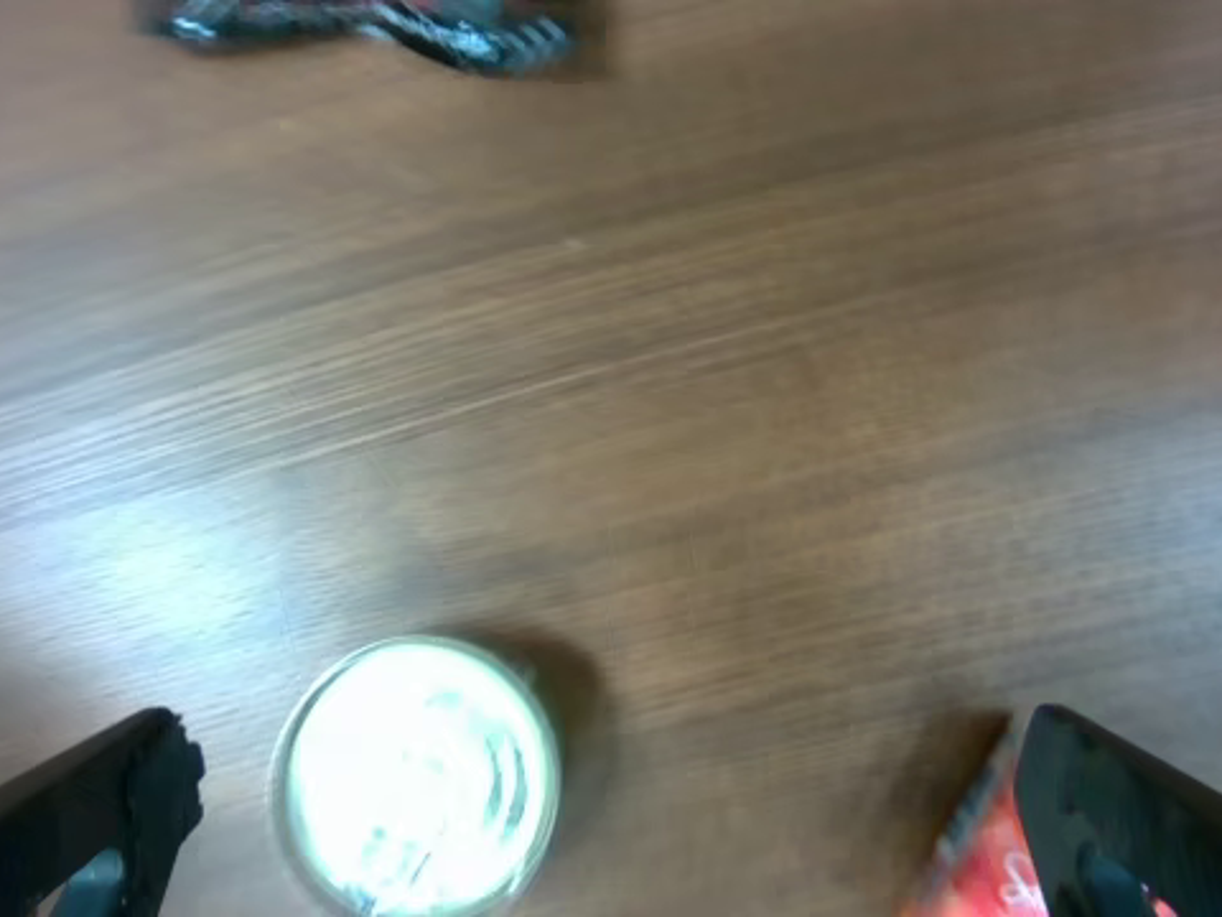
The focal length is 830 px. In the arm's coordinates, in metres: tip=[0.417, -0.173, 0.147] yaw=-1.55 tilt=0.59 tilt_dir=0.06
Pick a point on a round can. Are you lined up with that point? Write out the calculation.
Round can: pixel (416, 760)
Where the gripper would land: (617, 639)
Error right in the image: about -0.054 m
Error up in the image: about -0.030 m
Image right, in the arm's axes = (cos(yaw), sin(yaw)) = (cos(-1.55), sin(-1.55)) = (0.021, -1.000)
Image up, in the arm's axes = (-sin(yaw), cos(yaw)) = (1.000, 0.021)
Move = error right * image right + error up * image up = -0.054 * (0.021, -1.000) + (-0.030) * (1.000, 0.021) = (-0.031, 0.053) m
Goal = tip + move = (0.417, -0.173) + (-0.031, 0.053) = (0.386, -0.120) m
Length of the move = sqrt((-0.031)^2 + 0.053^2) = 0.061 m
Lined up (within 0.02 m)? 0.061 >= 0.02, so no
